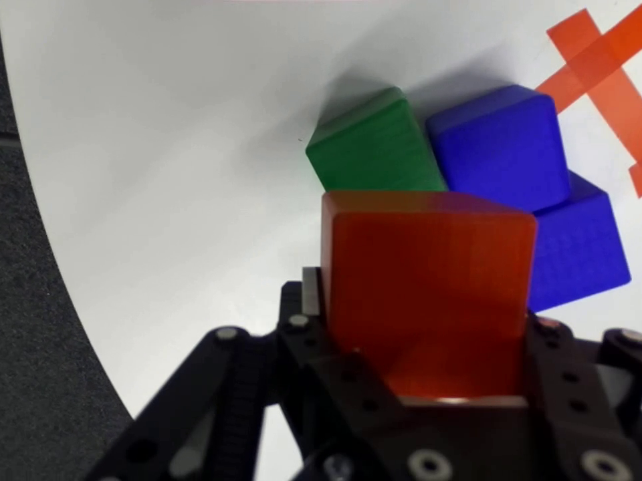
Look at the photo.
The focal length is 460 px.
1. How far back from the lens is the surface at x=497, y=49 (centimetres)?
23.0 centimetres.
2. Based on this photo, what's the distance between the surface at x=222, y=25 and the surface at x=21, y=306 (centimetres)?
131.7 centimetres.
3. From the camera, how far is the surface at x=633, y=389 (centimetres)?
11.4 centimetres.
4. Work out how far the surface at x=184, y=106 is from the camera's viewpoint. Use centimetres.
25.4 centimetres.
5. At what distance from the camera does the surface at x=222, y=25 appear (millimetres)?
236 millimetres.
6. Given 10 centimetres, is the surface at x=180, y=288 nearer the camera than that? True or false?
False.
